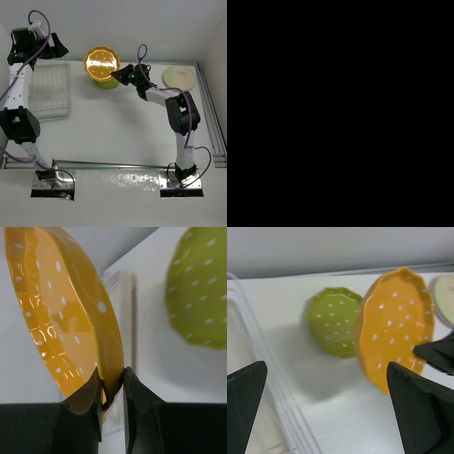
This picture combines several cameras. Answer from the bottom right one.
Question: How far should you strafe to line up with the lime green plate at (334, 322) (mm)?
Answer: right: 10 mm

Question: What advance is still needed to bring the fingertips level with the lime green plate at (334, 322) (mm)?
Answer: approx. 285 mm

